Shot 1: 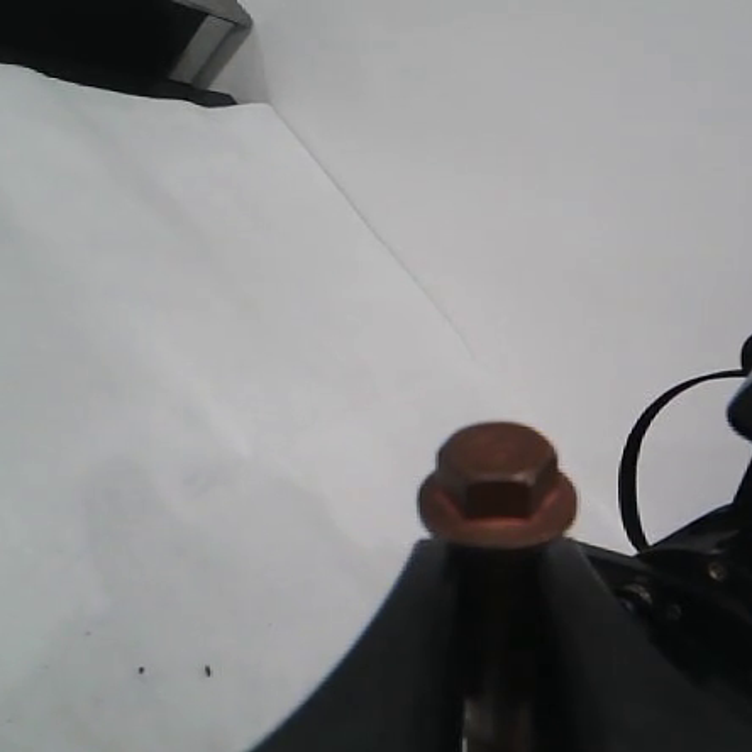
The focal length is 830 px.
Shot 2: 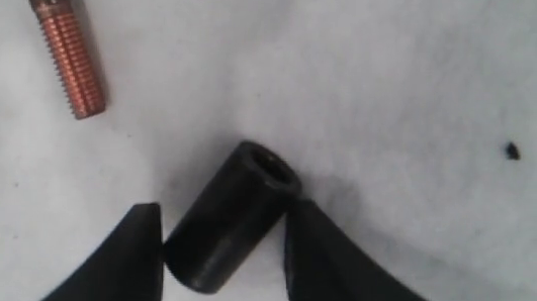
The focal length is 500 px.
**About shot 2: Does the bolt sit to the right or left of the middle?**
left

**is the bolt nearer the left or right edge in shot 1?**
right

